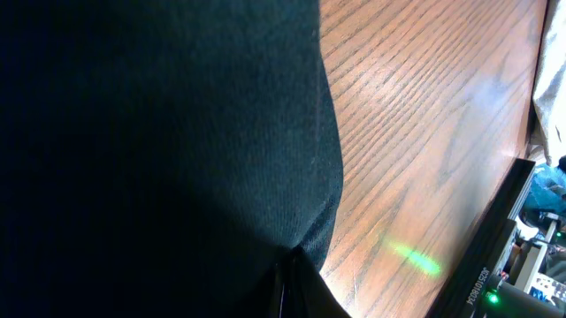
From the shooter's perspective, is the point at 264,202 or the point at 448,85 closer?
the point at 264,202

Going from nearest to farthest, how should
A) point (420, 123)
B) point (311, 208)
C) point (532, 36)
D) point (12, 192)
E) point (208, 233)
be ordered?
point (12, 192) < point (208, 233) < point (311, 208) < point (420, 123) < point (532, 36)

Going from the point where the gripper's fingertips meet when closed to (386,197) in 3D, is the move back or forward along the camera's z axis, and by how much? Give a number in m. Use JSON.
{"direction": "forward", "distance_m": 0.051}

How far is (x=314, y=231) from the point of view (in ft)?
0.335

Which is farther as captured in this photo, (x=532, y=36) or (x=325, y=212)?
(x=532, y=36)

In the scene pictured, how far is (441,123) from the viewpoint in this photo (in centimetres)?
17.1

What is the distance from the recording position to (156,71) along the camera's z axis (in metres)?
0.057

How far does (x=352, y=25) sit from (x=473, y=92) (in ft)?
0.474

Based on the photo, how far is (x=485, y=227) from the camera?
33.4 centimetres

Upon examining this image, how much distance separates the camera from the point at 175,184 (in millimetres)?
66

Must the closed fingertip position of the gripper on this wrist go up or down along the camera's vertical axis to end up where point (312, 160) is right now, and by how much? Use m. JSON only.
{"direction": "up", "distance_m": 0.033}

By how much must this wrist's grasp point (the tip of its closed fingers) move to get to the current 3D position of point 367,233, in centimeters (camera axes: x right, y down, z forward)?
(4.2, 0.4, 4.9)

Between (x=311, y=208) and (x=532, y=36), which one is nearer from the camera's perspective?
(x=311, y=208)

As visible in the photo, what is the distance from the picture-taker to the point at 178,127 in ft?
0.206

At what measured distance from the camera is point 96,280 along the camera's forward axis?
0.204 ft

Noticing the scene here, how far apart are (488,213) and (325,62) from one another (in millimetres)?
359

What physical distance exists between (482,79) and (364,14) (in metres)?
0.151

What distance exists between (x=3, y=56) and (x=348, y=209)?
0.114 metres

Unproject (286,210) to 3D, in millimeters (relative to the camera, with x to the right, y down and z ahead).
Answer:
(0, 16, 88)

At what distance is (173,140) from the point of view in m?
0.063

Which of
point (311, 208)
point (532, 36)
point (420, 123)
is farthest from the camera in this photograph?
point (532, 36)

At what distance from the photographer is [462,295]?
29.3 centimetres

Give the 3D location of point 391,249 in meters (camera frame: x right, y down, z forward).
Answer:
(0.063, 0.054, 0.172)

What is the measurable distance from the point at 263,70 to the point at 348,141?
0.052 metres

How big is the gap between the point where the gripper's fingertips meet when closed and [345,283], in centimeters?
6.4

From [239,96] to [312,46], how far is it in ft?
0.093

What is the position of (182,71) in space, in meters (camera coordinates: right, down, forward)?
(-0.022, -0.019, 0.060)
